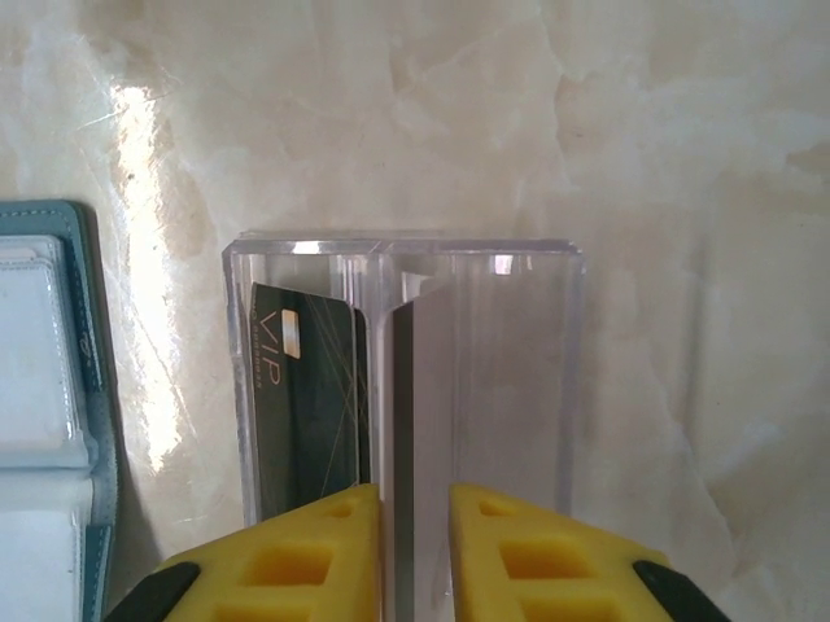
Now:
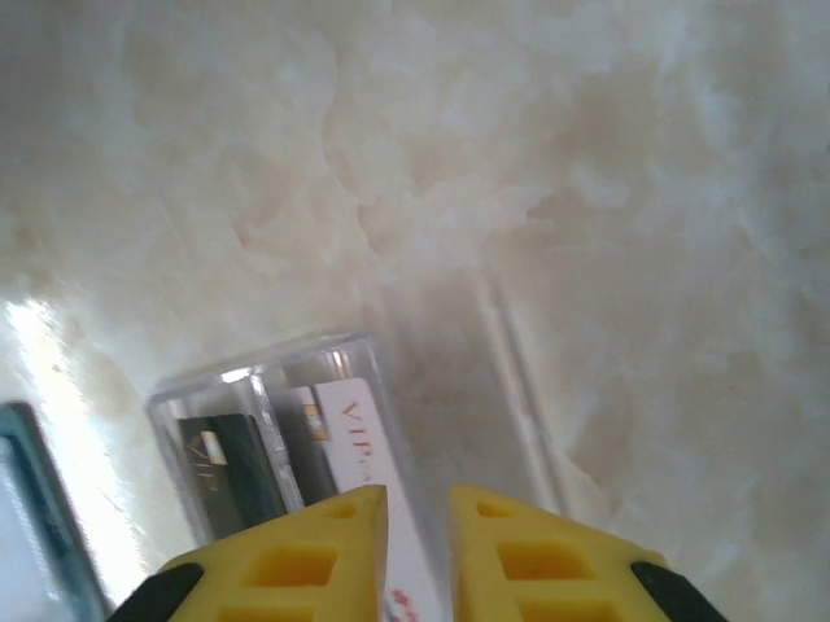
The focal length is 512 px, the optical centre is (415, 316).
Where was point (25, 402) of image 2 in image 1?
[90, 206]
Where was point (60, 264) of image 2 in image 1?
[167, 46]
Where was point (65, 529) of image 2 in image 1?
[100, 364]
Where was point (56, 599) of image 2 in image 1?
[73, 437]
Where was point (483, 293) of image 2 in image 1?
[683, 248]
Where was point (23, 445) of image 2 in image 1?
[77, 254]
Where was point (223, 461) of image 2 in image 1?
[296, 354]
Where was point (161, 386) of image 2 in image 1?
[246, 236]
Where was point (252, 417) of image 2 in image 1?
[359, 312]
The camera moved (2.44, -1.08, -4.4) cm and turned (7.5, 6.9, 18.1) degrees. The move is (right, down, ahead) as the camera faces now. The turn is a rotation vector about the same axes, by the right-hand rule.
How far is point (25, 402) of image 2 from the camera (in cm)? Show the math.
Same point in image 1: (90, 206)
Lens distortion: small
Without the rotation = (90, 206) rotated by (-7.5, -6.9, -18.1) degrees = (-10, 391)
Disparity in x = -10 - 25 = -35 px
Pixels from centre = -10 - 415 = -425 px
Depth = (focal length · move right - pixels from centre · move ahead) / disparity = (512 · 2.44 - (-425) · (-4.4)) / (-35) = (1249.28 - 1870) / (-35) = -620.72 / (-35) = 17.7 cm
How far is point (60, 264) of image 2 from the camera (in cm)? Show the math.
Same point in image 1: (167, 46)
Lens distortion: small
Without the rotation = (167, 46) rotated by (-7.5, -6.9, -18.1) degrees = (36, 209)
Disparity in y = 209 - 264 = -55 px
Pixels from centre = 209 - 316 = -107 px
Depth = (focal length · move down - pixels from centre · move ahead) / disparity = (512 · (-1.08) - (-107) · (-4.4)) / (-55) = (-552.96 - 470.8) / (-55) = -1023.76 / (-55) = 18.6 cm
